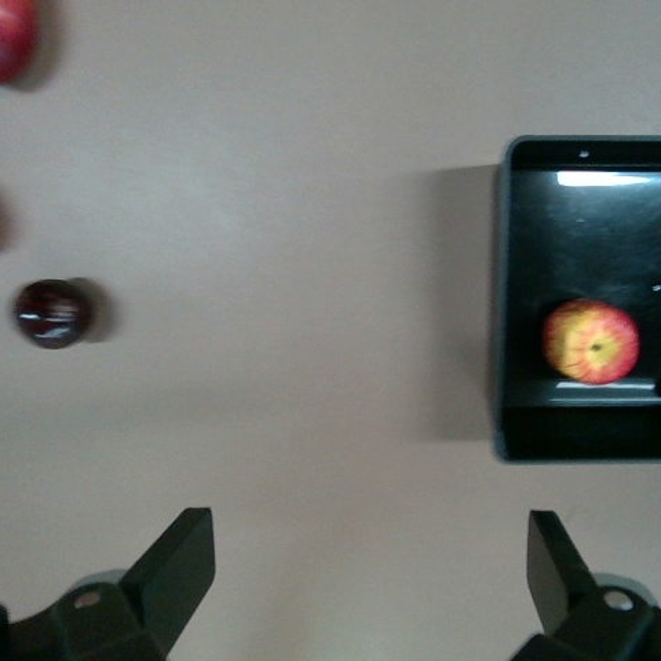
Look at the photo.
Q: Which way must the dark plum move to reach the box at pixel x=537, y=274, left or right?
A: right
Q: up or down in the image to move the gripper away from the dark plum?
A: down
